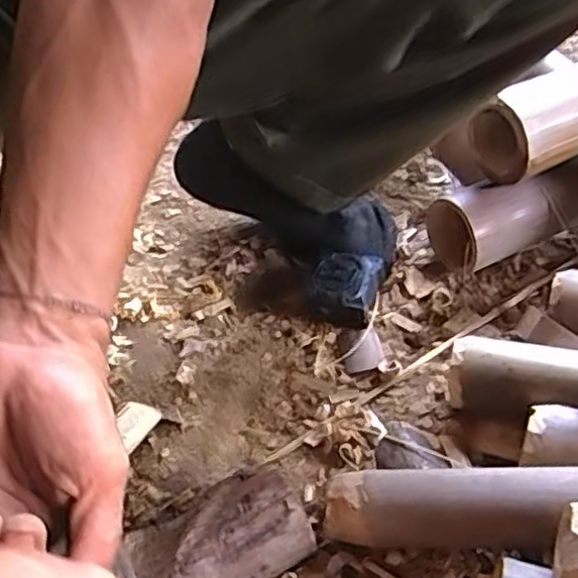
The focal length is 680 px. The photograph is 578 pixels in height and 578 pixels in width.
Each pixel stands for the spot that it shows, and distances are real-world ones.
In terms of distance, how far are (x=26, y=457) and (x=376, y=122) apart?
355mm

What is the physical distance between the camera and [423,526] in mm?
412

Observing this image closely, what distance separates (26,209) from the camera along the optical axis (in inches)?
12.87

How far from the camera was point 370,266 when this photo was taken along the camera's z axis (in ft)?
2.00

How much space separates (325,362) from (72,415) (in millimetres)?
299

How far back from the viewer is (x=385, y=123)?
534mm

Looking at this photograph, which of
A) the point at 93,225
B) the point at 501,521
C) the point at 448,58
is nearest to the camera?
the point at 93,225

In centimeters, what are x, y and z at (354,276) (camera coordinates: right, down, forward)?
(5.9, -0.9, 59.9)

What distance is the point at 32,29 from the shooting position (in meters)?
0.35

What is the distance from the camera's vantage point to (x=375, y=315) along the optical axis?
605mm

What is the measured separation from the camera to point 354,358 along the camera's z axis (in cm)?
57.1

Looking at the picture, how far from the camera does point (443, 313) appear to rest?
0.59 metres

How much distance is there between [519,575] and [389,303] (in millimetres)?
291

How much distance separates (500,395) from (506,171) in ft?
0.63

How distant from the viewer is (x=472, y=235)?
0.57m

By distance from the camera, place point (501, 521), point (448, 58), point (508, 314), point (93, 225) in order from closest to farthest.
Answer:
point (93, 225) < point (501, 521) < point (448, 58) < point (508, 314)

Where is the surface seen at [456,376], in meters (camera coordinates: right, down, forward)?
(0.125, 0.066, 0.495)

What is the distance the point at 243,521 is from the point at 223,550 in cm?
2.1

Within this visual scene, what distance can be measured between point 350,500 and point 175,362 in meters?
0.22

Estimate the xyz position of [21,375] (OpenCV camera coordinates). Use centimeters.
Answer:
(-11.4, 3.8, 30.4)

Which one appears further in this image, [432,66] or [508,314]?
[508,314]

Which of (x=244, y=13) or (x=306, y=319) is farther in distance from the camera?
(x=306, y=319)

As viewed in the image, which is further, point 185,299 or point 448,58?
point 185,299
